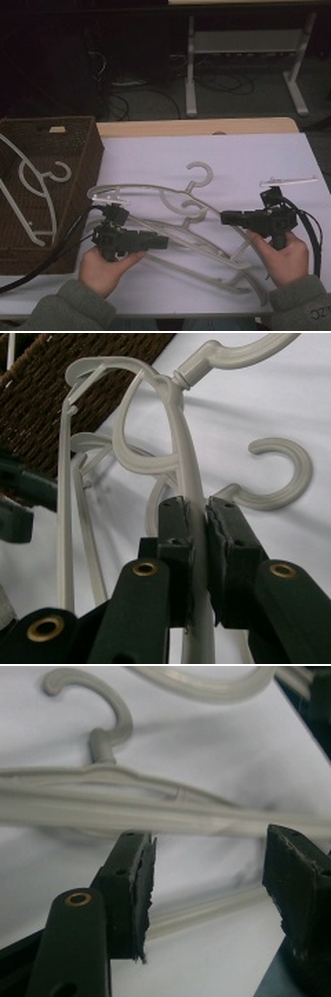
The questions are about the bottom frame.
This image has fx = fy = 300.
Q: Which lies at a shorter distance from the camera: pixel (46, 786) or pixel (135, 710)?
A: Pixel (46, 786).
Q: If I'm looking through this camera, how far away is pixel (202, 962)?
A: ~19.5 centimetres.
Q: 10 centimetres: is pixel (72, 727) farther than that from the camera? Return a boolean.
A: True
